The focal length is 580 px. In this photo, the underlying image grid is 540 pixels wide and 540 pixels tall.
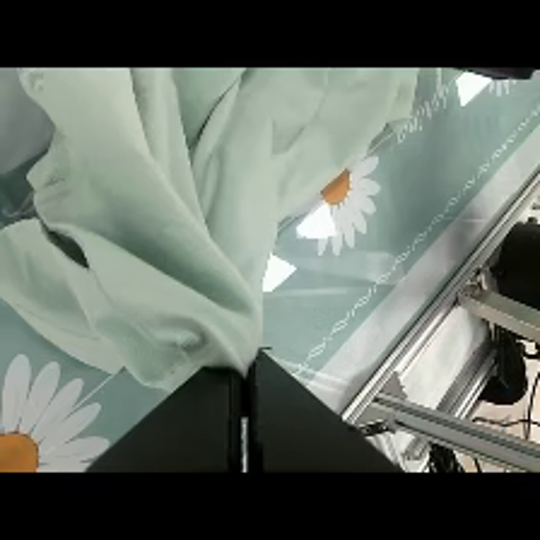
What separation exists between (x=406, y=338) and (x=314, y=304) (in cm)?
14.5

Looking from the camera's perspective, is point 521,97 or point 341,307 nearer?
point 341,307

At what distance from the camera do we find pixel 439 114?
0.565m

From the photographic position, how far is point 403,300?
562 millimetres

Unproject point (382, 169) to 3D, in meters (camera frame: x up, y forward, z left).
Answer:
(0.097, 0.512, -0.116)

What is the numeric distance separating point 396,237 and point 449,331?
15.2cm

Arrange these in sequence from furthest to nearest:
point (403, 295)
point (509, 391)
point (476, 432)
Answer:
point (509, 391)
point (403, 295)
point (476, 432)

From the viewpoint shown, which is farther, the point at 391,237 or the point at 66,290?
the point at 391,237

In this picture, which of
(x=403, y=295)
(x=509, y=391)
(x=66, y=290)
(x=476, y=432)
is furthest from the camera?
(x=509, y=391)

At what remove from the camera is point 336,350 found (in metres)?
0.500

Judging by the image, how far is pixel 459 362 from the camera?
25.90 inches

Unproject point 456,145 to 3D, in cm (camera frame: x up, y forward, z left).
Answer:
(13.7, 59.4, -21.1)

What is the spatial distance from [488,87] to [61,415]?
54.6cm

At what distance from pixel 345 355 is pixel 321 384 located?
0.038 m

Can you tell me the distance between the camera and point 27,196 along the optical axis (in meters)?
0.303

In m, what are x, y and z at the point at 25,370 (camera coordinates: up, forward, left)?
(-0.049, 0.314, 0.123)

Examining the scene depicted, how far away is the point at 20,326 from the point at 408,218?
0.373 metres

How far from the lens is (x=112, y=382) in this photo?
1.156 feet

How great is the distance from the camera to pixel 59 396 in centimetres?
33.0

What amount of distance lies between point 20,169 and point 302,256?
8.93 inches

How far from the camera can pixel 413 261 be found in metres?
0.565

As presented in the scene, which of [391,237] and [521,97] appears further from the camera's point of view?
[521,97]

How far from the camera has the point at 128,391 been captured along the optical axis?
0.361 metres
